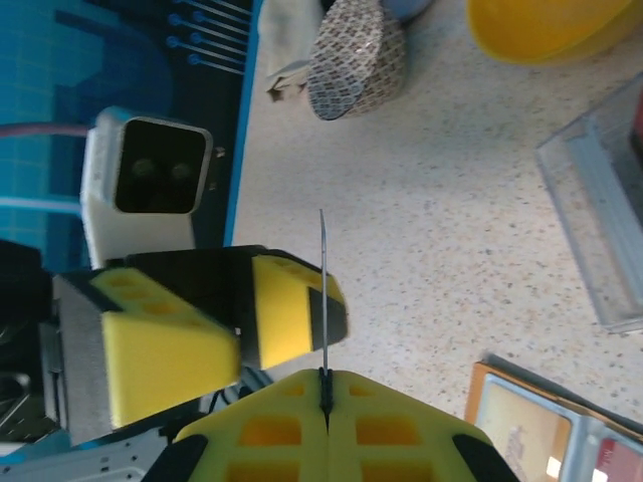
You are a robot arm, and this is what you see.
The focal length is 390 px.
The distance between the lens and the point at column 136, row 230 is 0.19 m.
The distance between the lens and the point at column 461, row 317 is 0.31 m.
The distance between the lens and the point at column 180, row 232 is 0.20 m.
